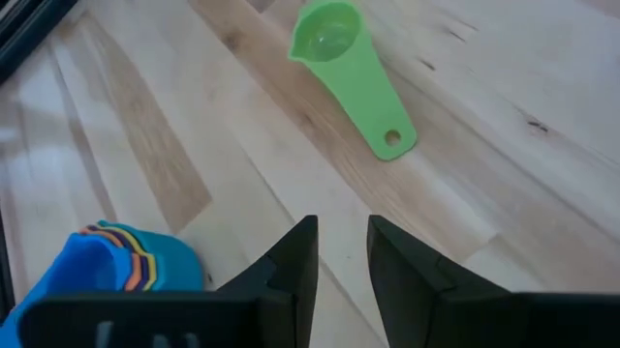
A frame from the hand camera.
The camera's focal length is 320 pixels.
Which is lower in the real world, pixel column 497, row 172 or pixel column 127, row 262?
pixel column 497, row 172
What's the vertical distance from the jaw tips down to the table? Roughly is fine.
9 cm
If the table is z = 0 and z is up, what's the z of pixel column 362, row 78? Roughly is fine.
2 cm
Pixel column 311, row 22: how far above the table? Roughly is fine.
2 cm
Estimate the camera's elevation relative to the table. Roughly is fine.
19 cm
